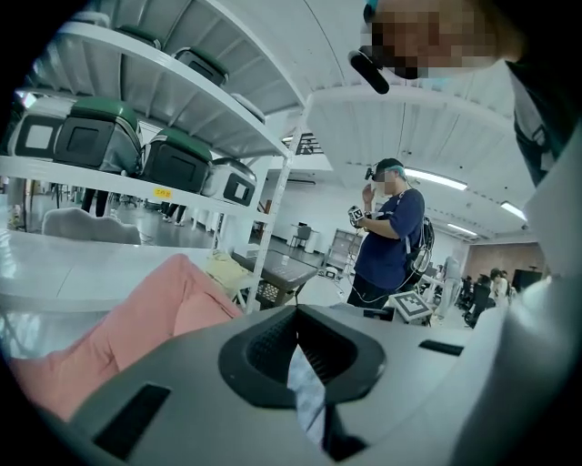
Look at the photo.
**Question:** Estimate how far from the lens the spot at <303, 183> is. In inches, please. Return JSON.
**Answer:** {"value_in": 177.8}

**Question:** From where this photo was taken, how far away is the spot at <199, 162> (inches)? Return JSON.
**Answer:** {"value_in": 19.3}

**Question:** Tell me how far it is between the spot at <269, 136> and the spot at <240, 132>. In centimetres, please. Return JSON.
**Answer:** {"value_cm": 19.2}

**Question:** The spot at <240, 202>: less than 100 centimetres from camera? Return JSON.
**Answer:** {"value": true}

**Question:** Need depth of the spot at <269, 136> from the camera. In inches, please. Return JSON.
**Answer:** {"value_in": 23.9}

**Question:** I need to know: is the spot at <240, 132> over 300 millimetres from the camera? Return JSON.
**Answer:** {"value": true}

